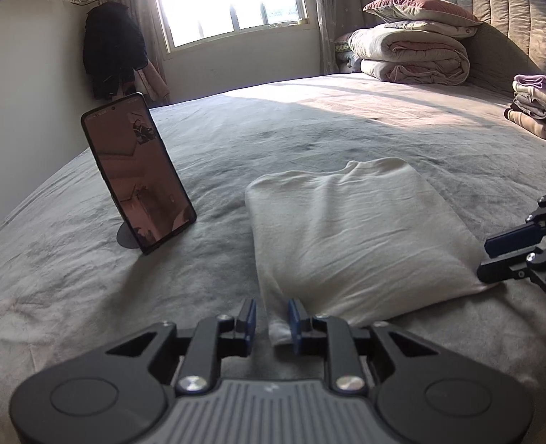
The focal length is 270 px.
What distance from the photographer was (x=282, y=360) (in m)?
0.138

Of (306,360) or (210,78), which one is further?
(210,78)

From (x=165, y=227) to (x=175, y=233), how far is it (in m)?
0.013

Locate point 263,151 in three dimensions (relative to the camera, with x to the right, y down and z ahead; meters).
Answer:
(-0.015, -0.117, 0.433)

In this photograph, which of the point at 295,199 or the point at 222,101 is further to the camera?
the point at 222,101

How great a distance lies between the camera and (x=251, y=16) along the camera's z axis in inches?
83.04

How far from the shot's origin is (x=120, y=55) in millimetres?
1694

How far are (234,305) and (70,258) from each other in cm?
25.2

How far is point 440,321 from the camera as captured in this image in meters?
0.134

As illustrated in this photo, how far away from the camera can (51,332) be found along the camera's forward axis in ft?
0.561

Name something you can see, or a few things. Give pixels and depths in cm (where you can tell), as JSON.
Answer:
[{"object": "grey bed cover", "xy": [95, 276], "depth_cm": 23.4}, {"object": "round stand", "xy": [127, 236]}, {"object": "pillow", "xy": [427, 10]}, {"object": "cream-white garment", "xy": [346, 233], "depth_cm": 19.2}]

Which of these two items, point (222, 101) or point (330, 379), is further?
point (222, 101)

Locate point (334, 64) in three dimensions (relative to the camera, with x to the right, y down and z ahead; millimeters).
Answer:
(565, -1467, 2137)

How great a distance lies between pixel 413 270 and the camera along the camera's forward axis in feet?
0.515

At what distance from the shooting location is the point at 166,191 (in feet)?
0.897

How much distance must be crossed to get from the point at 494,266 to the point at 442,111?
0.596 meters

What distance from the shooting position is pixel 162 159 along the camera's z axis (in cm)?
27.0

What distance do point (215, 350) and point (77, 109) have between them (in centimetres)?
238.0
